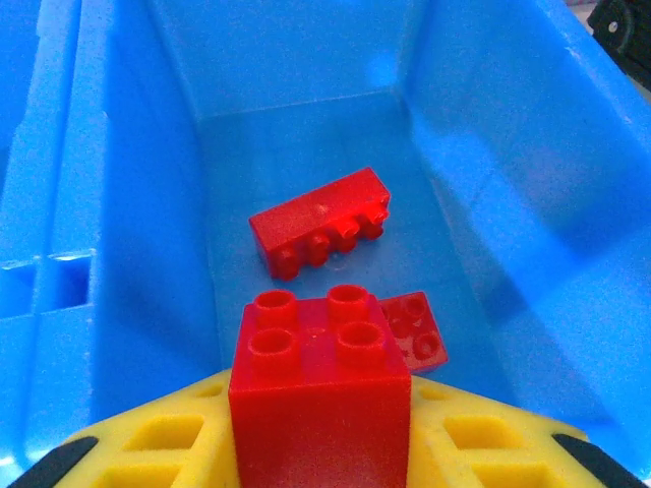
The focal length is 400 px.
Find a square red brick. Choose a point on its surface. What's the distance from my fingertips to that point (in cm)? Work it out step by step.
Where the fingertips would meet: at (323, 396), depth ≈ 9.3 cm
Square red brick: at (320, 391), depth ≈ 6.6 cm
Forward = object depth - fingertip depth = 6.6 - 9.3 = -2.7 cm
Right of the fingertips ≈ -0.1 cm
Down from the fingertips ≈ -1.1 cm
Distance = √(forward² + right² + down²) = √((-2.7)² + (-0.1)² + (-1.1)²) = 2.9 cm
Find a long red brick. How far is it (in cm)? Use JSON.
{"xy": [320, 236], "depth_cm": 19.5}
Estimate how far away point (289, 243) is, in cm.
18.9
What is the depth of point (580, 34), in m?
0.136
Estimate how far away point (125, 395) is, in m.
0.095
